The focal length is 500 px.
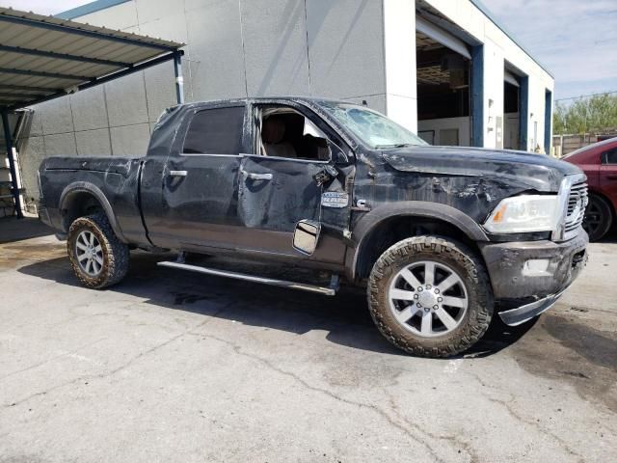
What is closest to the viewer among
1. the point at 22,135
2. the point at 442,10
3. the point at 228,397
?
the point at 228,397

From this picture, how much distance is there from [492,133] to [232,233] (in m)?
11.5

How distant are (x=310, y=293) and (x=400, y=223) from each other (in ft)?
5.98

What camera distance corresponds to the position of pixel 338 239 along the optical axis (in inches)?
162

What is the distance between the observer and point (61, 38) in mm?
8516

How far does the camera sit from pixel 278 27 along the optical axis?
9.34 meters

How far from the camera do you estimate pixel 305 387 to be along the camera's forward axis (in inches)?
135

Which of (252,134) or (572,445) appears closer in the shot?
(572,445)

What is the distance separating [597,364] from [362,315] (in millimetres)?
1986

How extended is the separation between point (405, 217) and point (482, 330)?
1002 mm

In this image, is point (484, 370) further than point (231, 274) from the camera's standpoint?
No

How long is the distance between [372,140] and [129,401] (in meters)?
2.75

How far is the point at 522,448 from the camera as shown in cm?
266

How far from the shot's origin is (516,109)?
88.7 feet

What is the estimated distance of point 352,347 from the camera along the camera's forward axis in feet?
13.4

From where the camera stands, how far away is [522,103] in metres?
23.0

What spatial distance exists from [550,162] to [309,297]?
2.77m

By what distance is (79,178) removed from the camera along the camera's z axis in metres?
5.90

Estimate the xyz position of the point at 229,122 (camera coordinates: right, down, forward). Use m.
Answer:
(-0.76, -1.05, 4.86)

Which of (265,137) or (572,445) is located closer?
(572,445)

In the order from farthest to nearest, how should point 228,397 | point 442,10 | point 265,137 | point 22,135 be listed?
point 22,135 → point 442,10 → point 265,137 → point 228,397

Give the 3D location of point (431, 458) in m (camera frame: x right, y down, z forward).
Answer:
(0.64, 1.18, 2.61)

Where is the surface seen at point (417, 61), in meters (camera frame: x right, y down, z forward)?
(3.83, -5.96, 17.61)
